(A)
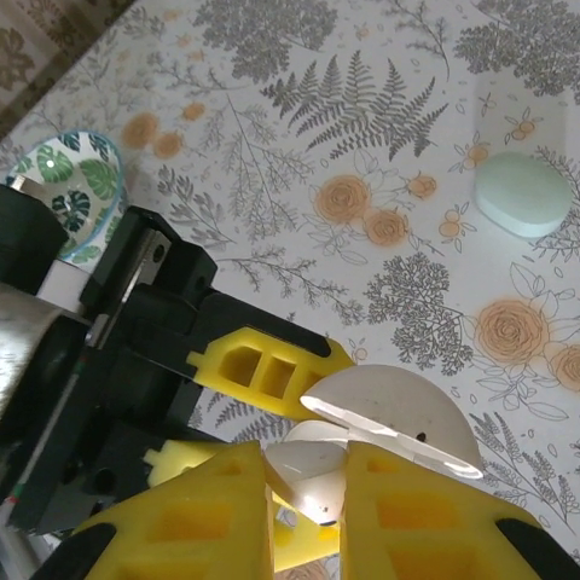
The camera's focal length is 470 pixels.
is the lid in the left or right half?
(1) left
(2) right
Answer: (2) right
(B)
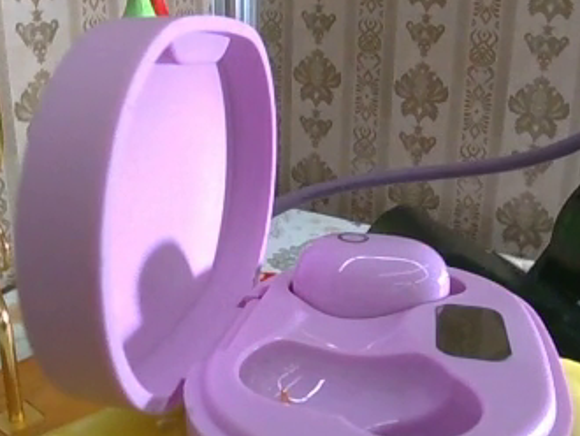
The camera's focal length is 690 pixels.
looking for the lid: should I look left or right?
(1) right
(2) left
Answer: (2) left
